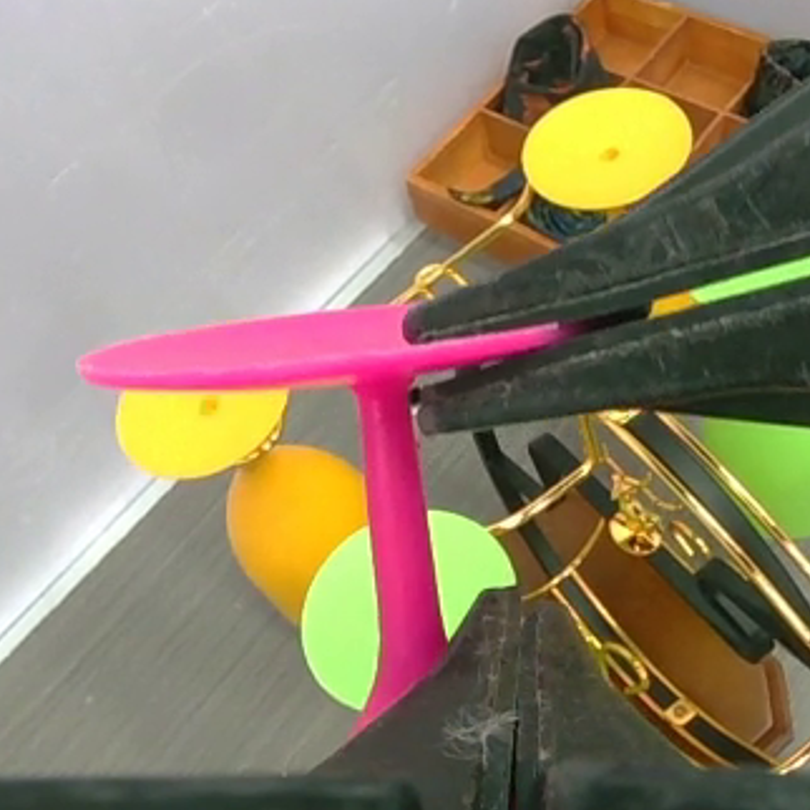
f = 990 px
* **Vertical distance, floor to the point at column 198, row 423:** 0.252 metres
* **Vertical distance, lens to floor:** 0.572 metres
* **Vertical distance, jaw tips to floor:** 0.434 metres
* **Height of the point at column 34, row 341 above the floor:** 0.144 metres
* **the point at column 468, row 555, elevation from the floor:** 0.271 metres
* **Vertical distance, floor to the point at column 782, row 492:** 0.149 metres
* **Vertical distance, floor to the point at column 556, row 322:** 0.486 metres
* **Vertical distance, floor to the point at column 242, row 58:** 0.197 metres
